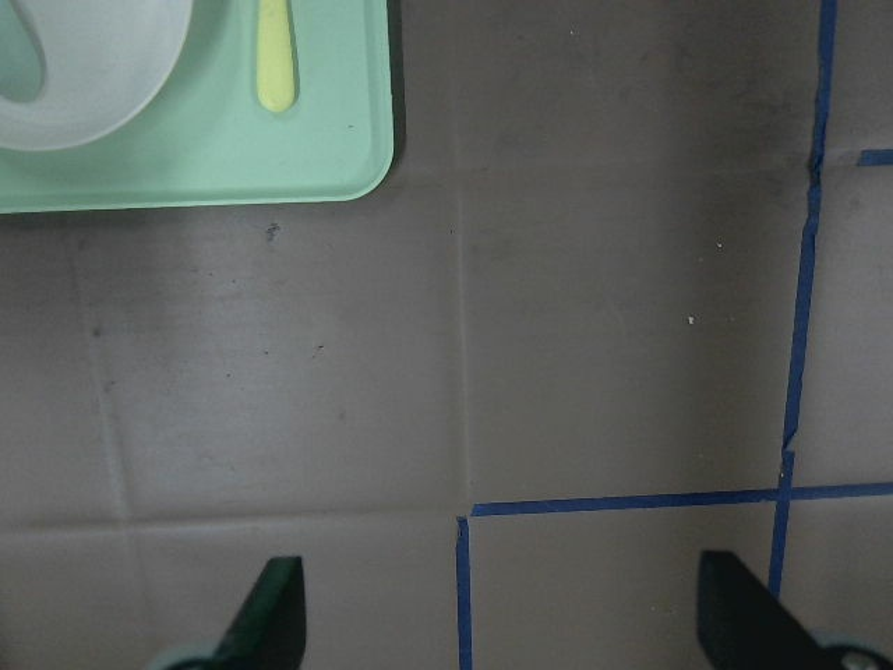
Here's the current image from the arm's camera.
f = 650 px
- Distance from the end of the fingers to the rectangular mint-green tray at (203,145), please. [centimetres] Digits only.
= 33.9
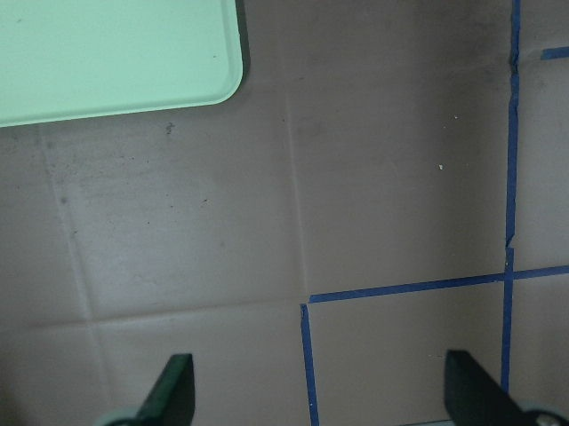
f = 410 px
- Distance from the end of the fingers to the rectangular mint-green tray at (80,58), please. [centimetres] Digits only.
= 37.5
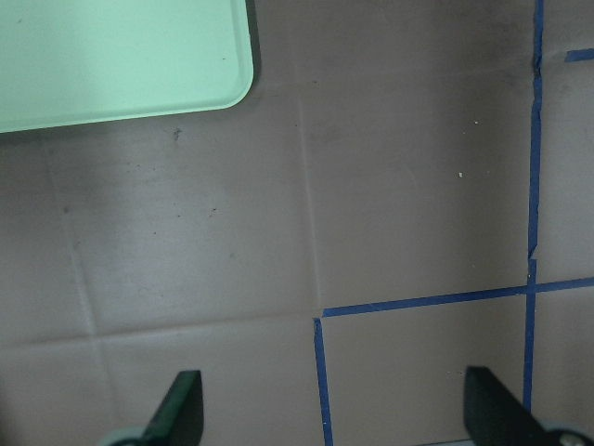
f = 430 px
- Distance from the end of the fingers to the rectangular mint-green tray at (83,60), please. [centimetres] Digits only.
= 37.4
